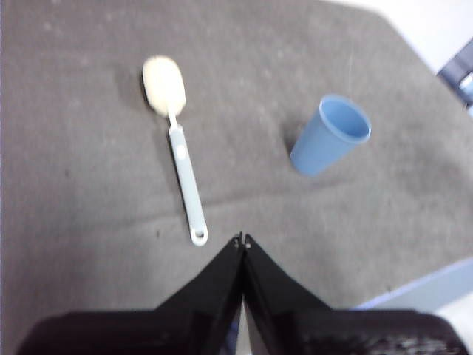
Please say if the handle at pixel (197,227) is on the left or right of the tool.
left
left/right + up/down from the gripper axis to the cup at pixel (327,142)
right by 4.6 in and down by 1.7 in
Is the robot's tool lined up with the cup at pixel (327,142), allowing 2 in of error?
no
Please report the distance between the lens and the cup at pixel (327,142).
17.9 in
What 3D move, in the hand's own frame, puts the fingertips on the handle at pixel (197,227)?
left by 2.0 in, down by 4.7 in and forward by 9.1 in
